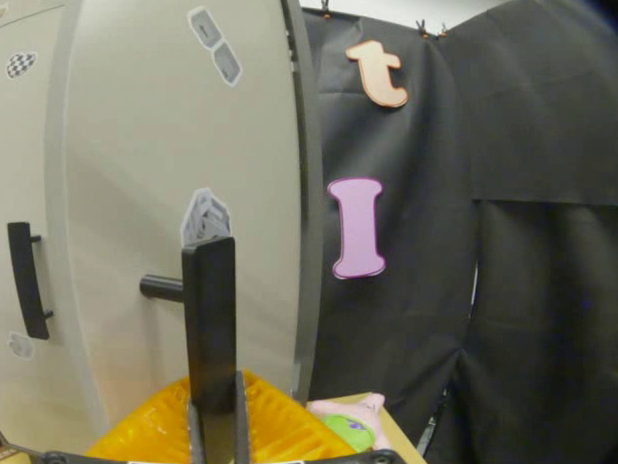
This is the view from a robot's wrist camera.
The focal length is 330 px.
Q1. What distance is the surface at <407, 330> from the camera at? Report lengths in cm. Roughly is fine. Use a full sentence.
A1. Relative to the camera, the surface at <407, 330> sits at a depth of 108 centimeters.

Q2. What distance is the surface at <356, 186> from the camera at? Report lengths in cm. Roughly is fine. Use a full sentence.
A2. Relative to the camera, the surface at <356, 186> sits at a depth of 94 centimeters.

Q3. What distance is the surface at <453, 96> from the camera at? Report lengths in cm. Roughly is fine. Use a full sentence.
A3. Relative to the camera, the surface at <453, 96> sits at a depth of 107 centimeters.

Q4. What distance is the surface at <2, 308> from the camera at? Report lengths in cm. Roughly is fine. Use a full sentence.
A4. Relative to the camera, the surface at <2, 308> sits at a depth of 25 centimeters.

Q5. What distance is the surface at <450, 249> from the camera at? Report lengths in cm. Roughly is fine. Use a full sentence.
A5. Relative to the camera, the surface at <450, 249> sits at a depth of 109 centimeters.

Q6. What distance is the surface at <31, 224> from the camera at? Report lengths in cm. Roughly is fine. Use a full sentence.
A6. Relative to the camera, the surface at <31, 224> sits at a depth of 26 centimeters.

